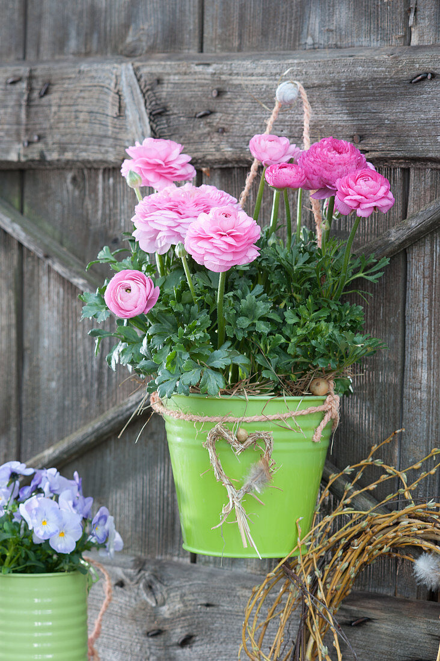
How far does the green pot rim at pixel (251, 398) sit from the hanging green pot at pixel (274, 497)? I need it in cm.
Answer:
9.1 cm
How far is the point at (62, 487) from me, looking through this camera? I need it in cm.
Answer:
95.0 cm
Could you work out the distance between the point at (62, 487) and the green foliage at pixel (255, 318)? I need it in cm.
Answer:
28.2 cm
Tell me how far into the scene the green foliage at pixel (255, 318) sits, measured from the camera. I need it in cm.
Answer:
81.6 cm
Work out how far the hanging green pot at pixel (274, 497) is from the camera's viewpoint. I need it in cm.
Answer:
83.0 cm
Please compute the straight-line distance between the point at (255, 351) and the twine rope at pixel (286, 416). I need it in cm.
Answer:
6.3 cm
Find out if the green pot rim at pixel (251, 398) is farther than 40 cm from the camera
Answer:
yes
closer to camera: the point at (85, 124) or the point at (343, 162)?
Answer:
the point at (343, 162)
